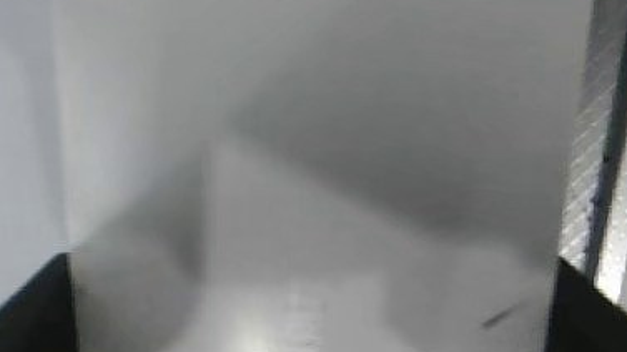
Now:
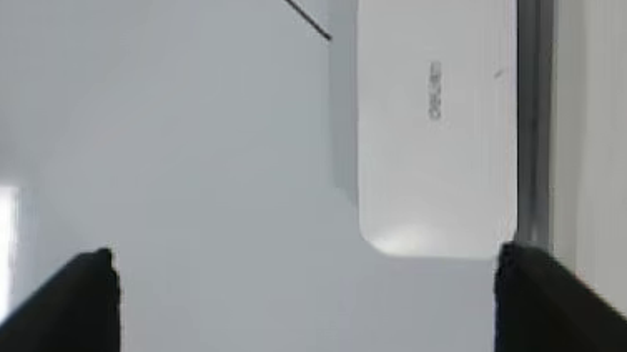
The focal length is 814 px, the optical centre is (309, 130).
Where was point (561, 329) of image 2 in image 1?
on the gripper
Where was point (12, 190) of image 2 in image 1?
out of view
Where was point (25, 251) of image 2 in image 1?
out of view
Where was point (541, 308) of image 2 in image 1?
on the gripper
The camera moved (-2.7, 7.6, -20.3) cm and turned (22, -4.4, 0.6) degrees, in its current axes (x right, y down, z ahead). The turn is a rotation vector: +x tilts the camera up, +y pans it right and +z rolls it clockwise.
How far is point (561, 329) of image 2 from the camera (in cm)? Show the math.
Same point in image 1: it moves with the camera, so can't triangulate
Estimated depth ≈ 9.4 cm
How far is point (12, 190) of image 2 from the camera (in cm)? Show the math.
Same point in image 1: out of view, so can't triangulate
Estimated depth ≈ 38.4 cm
